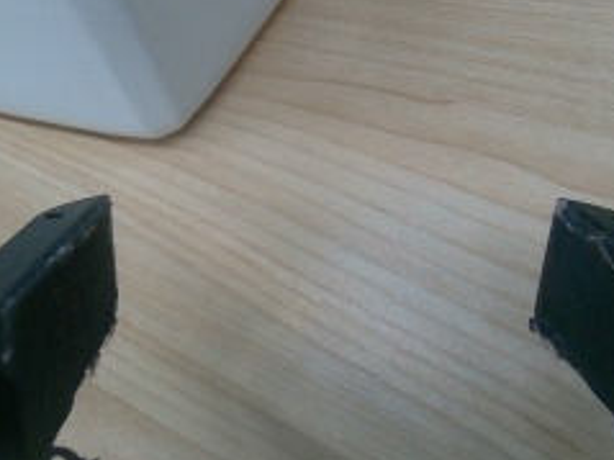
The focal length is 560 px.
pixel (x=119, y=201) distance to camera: 17 centimeters
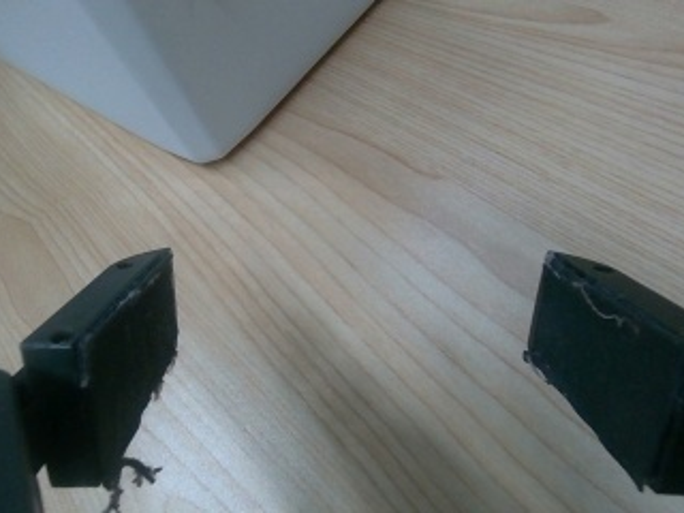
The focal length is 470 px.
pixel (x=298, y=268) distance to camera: 16 centimeters
